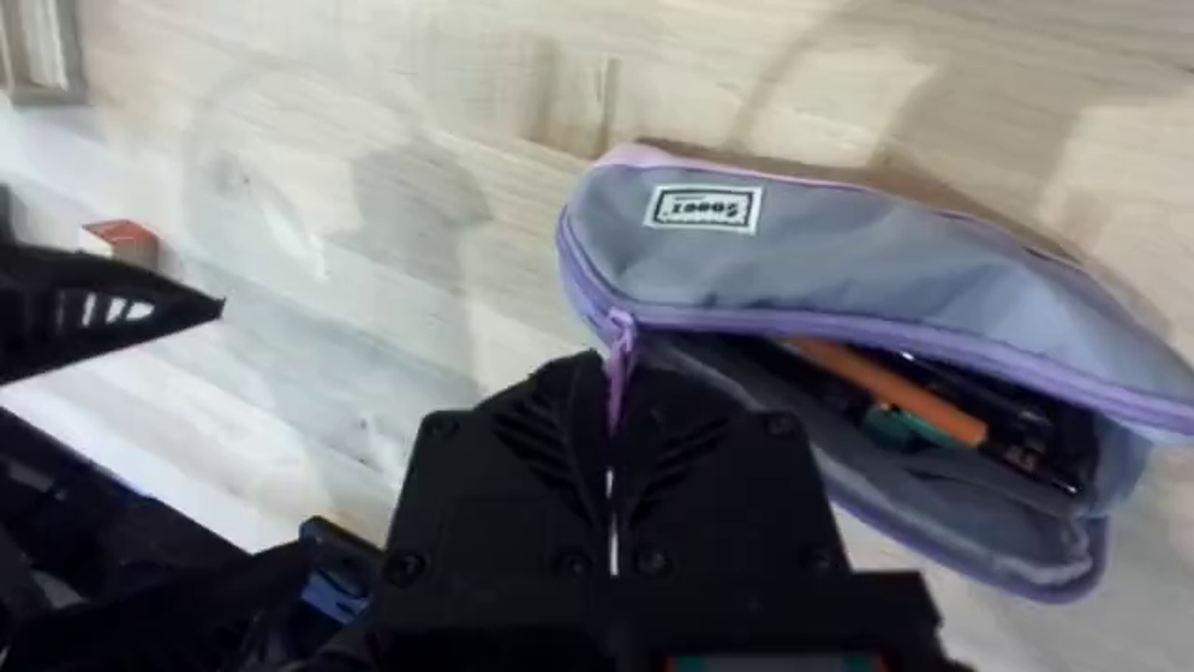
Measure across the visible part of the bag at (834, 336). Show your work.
Physical size ≈ 21.5 cm
Opposite edges: (562, 219), (1140, 469)
Size in pixels = sqrt((1140 - 562)^2 + (469 - 219)^2) = 630 px
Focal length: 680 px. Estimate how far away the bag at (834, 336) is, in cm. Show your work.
Distance = focal length * physical size / size in pixels = 680 * 21.5 / 630 = 23.2 cm
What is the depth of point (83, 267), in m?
0.189
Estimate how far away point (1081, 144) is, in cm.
24.3
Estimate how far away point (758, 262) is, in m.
0.224
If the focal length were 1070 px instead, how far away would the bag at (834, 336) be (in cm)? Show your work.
Distance = focal length * physical size / size in pixels = 1070 * 21.5 / 630 = 36.5 cm
